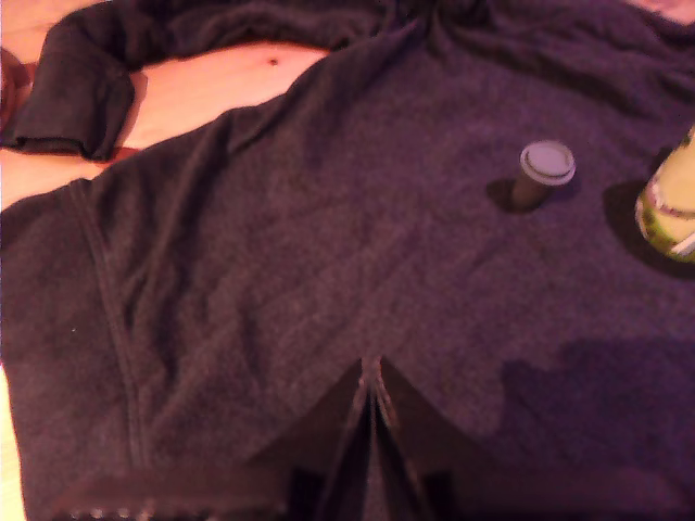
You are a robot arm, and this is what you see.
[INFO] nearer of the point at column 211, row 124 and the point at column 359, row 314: The point at column 359, row 314
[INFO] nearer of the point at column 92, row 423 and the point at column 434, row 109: The point at column 92, row 423
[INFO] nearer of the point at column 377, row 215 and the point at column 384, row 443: The point at column 384, row 443
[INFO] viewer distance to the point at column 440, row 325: 12.1in
